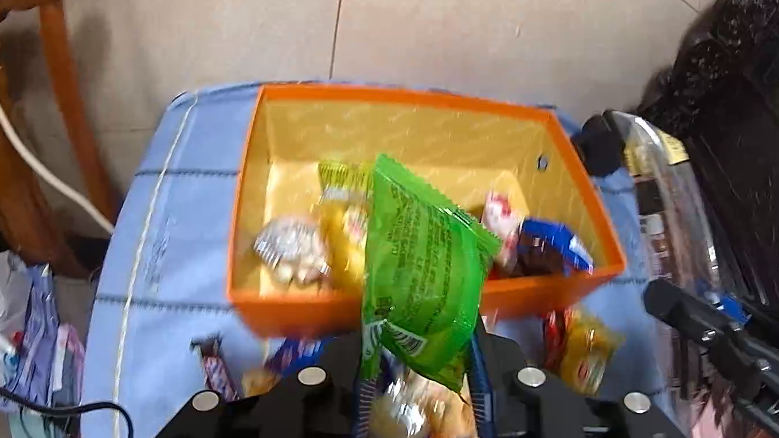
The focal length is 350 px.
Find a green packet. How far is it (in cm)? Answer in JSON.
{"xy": [429, 253], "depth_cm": 10.4}
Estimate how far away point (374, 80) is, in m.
0.465
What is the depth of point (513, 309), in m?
0.311
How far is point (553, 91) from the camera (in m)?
0.504
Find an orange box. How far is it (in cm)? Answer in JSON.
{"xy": [470, 147], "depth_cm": 43.2}
